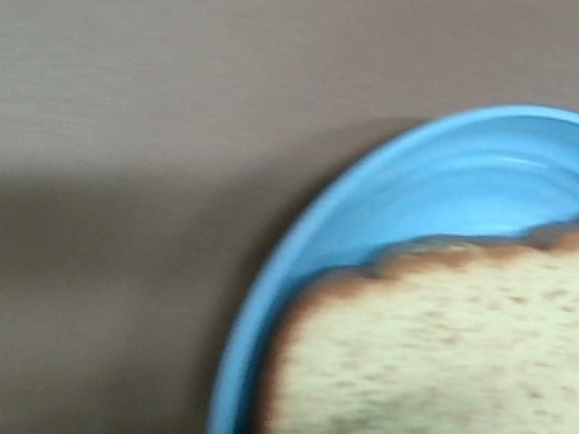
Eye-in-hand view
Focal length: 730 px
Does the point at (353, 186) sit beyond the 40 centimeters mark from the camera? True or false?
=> False
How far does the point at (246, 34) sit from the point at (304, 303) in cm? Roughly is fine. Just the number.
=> 8
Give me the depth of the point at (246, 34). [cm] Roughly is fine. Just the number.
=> 22
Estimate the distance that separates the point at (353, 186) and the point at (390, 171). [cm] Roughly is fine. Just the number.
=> 2
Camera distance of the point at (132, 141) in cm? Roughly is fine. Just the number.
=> 21
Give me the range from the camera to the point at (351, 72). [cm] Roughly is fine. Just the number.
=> 23
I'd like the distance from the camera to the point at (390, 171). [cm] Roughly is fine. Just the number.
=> 22
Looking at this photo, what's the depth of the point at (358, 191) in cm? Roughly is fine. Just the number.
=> 22
